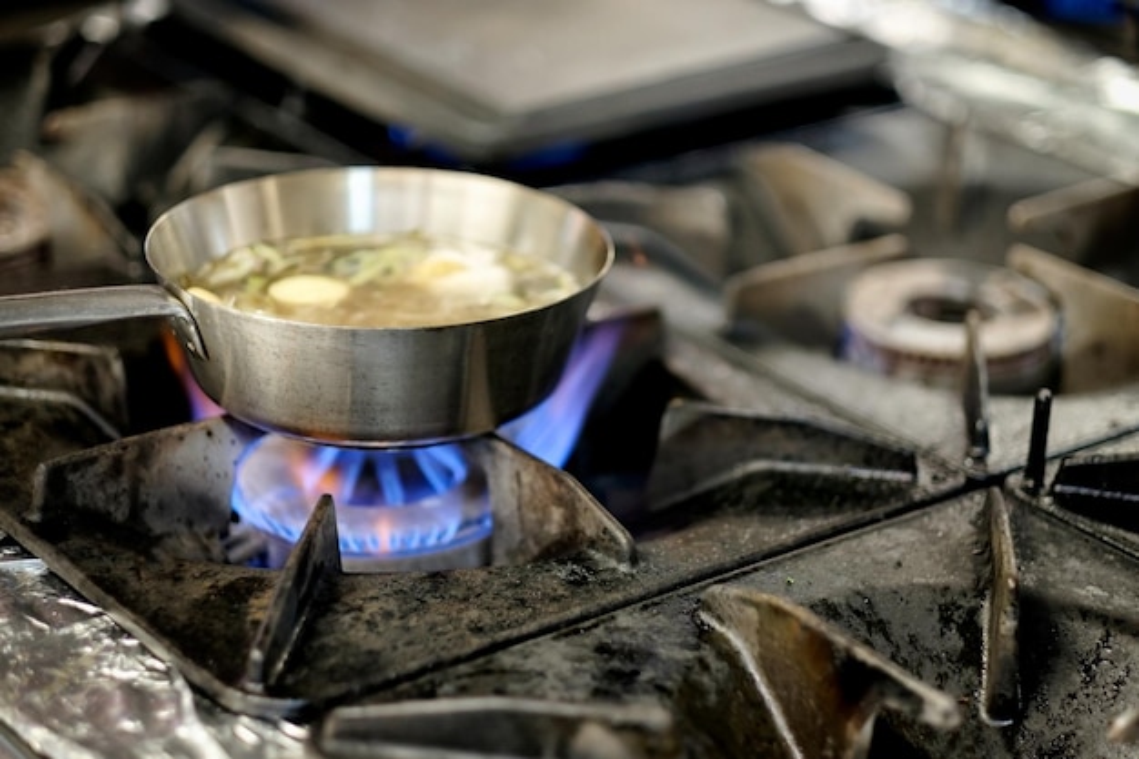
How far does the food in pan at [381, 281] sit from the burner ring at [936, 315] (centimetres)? roughly 27.8 centimetres
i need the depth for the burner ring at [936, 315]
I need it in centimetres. It's 110.5 centimetres away.
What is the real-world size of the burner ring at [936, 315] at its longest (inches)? Around 3.8 inches, longest side.
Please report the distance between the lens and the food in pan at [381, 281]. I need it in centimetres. It's 97.1 centimetres away.
